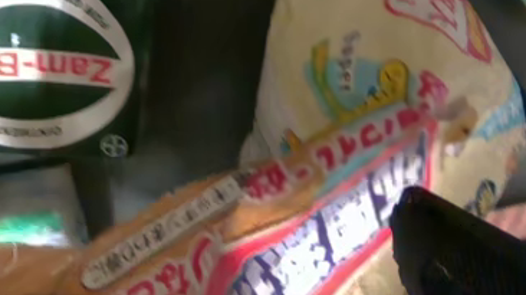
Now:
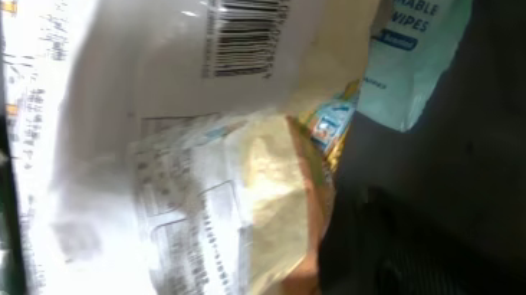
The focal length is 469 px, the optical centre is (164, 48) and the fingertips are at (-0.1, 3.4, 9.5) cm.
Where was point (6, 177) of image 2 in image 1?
[167, 6]
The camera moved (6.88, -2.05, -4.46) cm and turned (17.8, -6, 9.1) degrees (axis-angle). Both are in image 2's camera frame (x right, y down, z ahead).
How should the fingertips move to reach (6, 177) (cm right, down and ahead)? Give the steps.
In image 1: (167, 6)
Lens distortion: small
Without the rotation = (167, 6) rotated by (-17.8, 6, -9.1) degrees = (222, 149)
Parallax in x = 222 − 6 = 216 px
Pixels from centre = 222 − 164 = 58 px
Depth = (focal length × move right − pixels from centre × move ahead) ÷ parallax = (469 × 6.88 − 58 × (-4.46)) ÷ 216 = (3226.72 − (-258.68)) ÷ 216 = 3485.4 ÷ 216 = 16.1 cm
Right of the camera = (x − centre x) × depth ÷ focal length = (6 − 164) × 16.1 ÷ 469 = -5.4 cm
Down from the camera = (y − centre y) × depth ÷ focal length = (177 − 48) × 16.1 ÷ 469 = 4.4 cm
From the fingertips = (right, down, depth) − fingertips = (-5.4, 4.4, 16.1) − (-0.1, 3.4, 9.5) = (-5.3, 1.0, 6.6) cm
Between the fingers? no
